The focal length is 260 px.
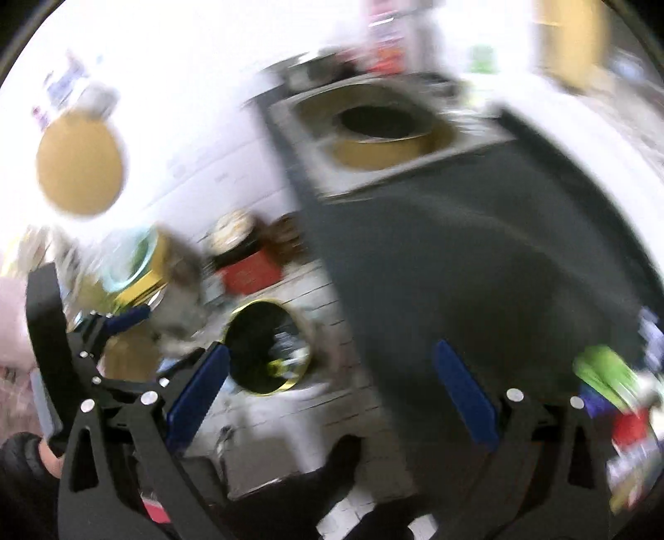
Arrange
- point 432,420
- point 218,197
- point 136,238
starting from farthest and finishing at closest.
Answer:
point 218,197 > point 136,238 > point 432,420

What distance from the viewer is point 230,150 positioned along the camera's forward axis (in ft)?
2.900

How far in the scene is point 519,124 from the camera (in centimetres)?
37.4

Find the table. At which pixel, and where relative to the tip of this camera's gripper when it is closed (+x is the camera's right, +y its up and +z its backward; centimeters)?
(477, 258), offset (18.2, 5.5, -16.0)

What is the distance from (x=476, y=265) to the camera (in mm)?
285

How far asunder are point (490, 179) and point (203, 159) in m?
0.987

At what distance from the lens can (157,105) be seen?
59.2 cm

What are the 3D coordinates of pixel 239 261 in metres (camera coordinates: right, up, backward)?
(-0.403, 0.046, -1.035)

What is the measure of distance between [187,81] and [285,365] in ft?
3.400

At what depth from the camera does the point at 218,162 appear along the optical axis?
2.951 ft

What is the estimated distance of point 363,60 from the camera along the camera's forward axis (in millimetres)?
636

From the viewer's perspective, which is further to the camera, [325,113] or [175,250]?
[175,250]

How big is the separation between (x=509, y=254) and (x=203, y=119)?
1.004m

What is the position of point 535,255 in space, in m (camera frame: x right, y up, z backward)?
(0.278, 0.024, -0.270)

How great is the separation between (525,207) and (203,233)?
128.3 centimetres

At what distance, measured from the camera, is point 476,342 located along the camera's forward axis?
243 mm

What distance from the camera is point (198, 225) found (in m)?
1.105

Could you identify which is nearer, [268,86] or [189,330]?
[268,86]
